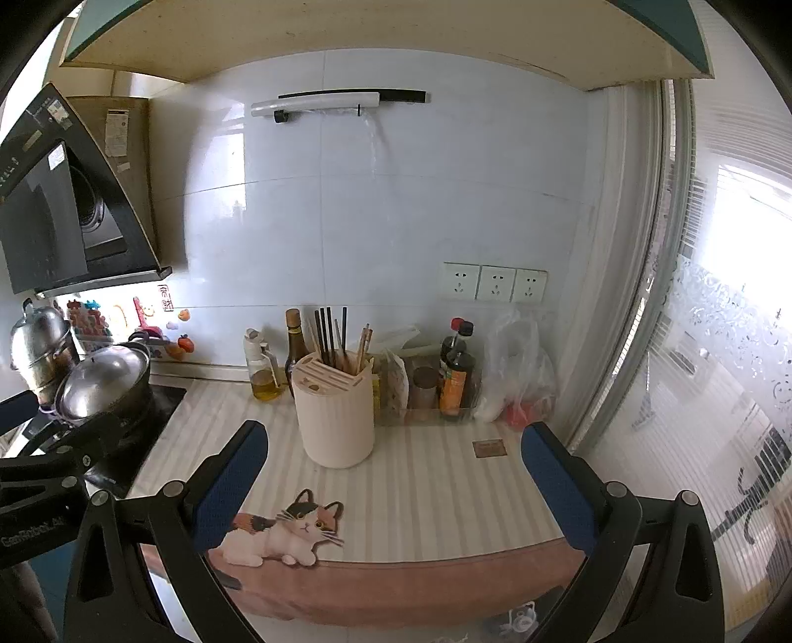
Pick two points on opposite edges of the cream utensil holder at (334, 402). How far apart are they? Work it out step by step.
Actual size ≈ 13.8 cm
Edge pixels: (296, 411), (373, 408)
Size in pixels = √((373 − 296)² + (411 − 408)²) = 77 px
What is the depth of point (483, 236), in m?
0.614
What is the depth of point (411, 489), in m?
0.532
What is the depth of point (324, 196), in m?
0.560
